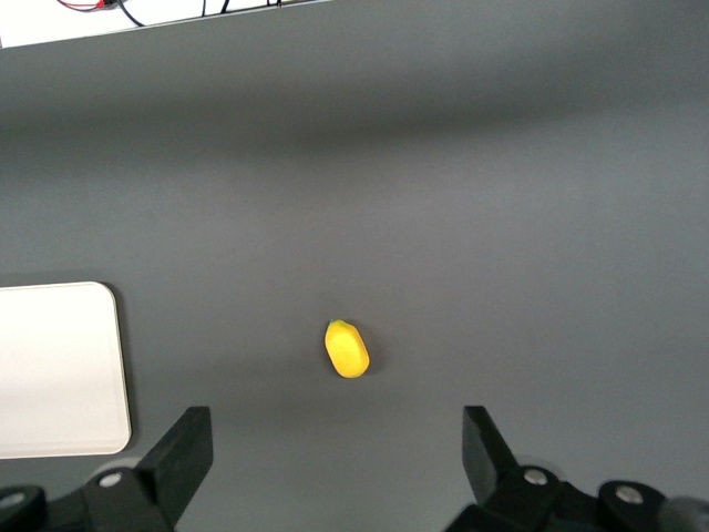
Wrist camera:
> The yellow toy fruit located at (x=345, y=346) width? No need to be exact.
5 cm
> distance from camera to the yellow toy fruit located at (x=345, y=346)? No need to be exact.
55 cm
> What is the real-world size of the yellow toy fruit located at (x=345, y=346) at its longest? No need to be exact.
8 cm
